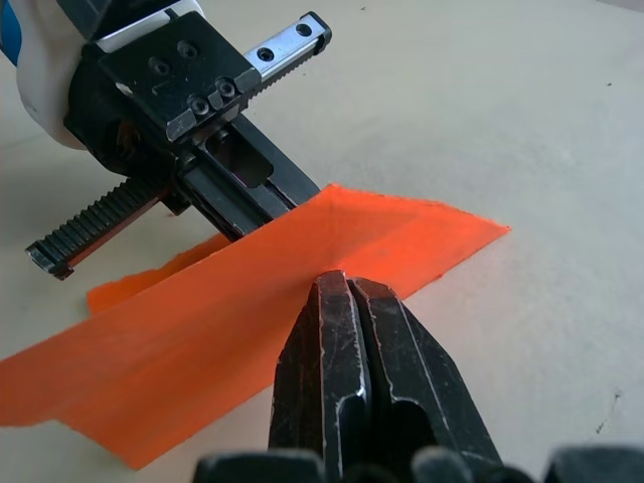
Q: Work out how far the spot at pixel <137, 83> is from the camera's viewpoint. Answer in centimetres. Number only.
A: 10.2
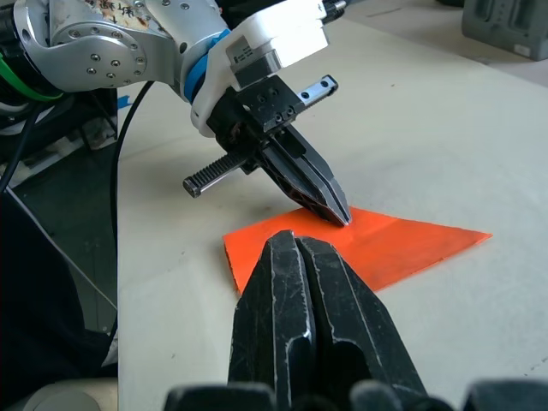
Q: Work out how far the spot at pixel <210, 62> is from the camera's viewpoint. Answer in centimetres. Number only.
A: 17.1
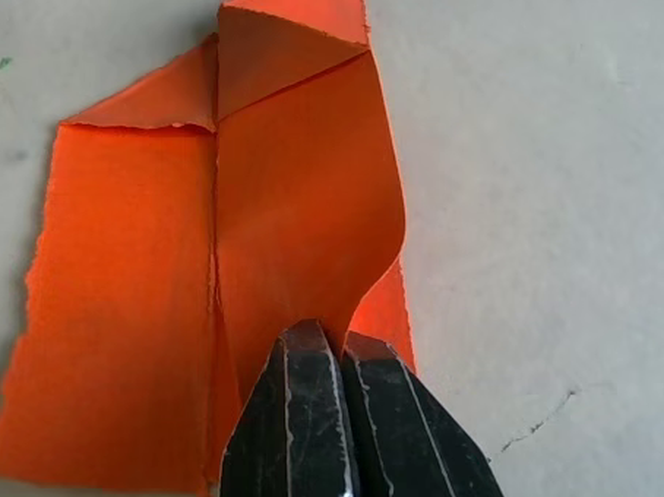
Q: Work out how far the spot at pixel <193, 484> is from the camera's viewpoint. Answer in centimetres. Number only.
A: 9.2
